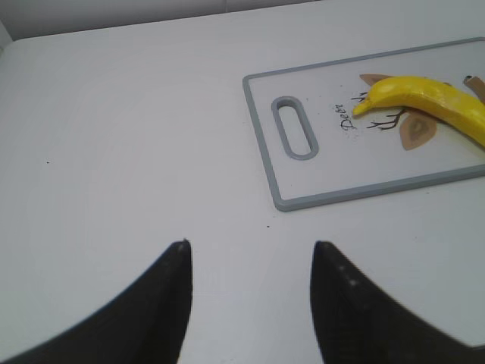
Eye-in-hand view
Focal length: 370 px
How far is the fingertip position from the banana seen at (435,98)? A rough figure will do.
39 centimetres away.

